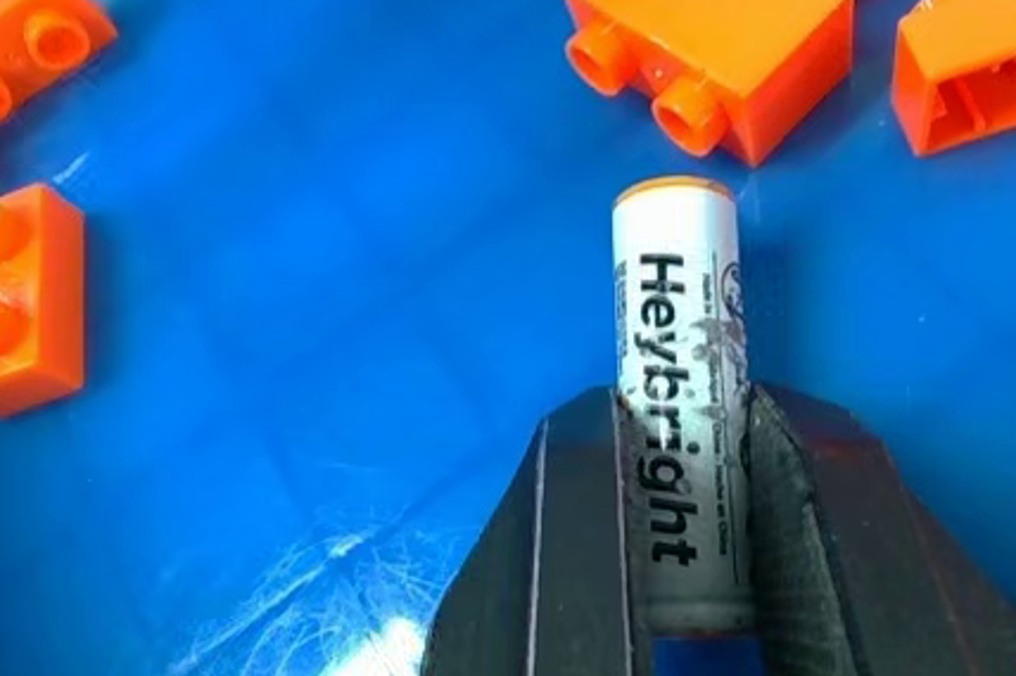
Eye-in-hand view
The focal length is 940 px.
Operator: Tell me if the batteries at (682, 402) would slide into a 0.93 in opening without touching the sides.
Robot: yes
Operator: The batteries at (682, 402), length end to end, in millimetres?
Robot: ~48 mm
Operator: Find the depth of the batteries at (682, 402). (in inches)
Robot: ~3.8 in
